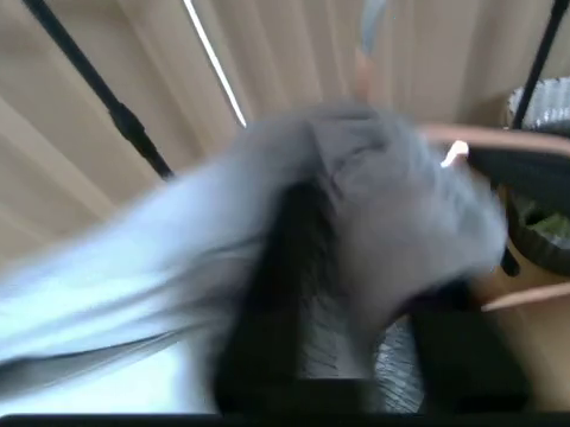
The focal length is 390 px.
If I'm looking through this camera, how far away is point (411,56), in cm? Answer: About 93.1 centimetres.
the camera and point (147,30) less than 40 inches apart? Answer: Yes.
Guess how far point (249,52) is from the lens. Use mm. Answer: About 835 millimetres.
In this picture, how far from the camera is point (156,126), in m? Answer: About 0.933 metres.
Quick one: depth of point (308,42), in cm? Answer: About 82.8 centimetres.
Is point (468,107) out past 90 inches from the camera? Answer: No.
